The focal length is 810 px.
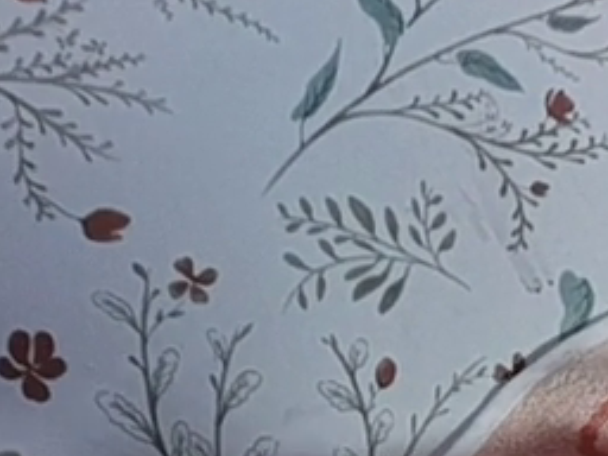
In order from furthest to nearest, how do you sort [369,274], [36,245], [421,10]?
[421,10] → [369,274] → [36,245]

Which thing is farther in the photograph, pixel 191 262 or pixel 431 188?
pixel 431 188

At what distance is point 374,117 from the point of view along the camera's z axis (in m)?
0.229

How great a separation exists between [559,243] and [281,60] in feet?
0.323

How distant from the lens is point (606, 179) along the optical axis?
0.245 m

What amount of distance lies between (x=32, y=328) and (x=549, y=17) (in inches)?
7.39

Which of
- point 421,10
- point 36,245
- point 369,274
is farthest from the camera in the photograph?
point 421,10

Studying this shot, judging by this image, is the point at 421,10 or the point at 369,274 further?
the point at 421,10

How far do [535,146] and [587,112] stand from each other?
0.026 metres

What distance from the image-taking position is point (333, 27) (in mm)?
233

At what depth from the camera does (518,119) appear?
24.1 centimetres

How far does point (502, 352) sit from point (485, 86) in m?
0.081

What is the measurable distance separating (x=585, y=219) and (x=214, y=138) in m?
0.115

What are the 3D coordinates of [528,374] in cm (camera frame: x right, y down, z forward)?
(6.3, 4.2, 22.0)

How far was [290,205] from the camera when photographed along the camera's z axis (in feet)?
0.708

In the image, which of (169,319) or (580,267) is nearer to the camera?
(169,319)

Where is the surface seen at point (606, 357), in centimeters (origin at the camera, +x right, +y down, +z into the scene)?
(8.9, 3.9, 22.6)

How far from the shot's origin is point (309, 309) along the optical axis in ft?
0.688

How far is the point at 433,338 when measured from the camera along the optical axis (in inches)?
8.52

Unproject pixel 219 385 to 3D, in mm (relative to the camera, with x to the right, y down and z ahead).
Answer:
(-21, 39, 199)

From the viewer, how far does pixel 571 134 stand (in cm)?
24.5

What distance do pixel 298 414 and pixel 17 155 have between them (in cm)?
9.7

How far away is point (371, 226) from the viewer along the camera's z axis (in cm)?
22.0
